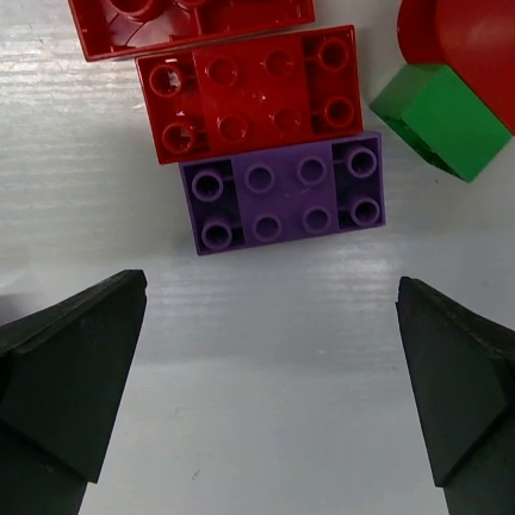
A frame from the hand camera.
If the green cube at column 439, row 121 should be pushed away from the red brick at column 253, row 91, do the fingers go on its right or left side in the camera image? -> left
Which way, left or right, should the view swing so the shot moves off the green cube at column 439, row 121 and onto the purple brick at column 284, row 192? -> left
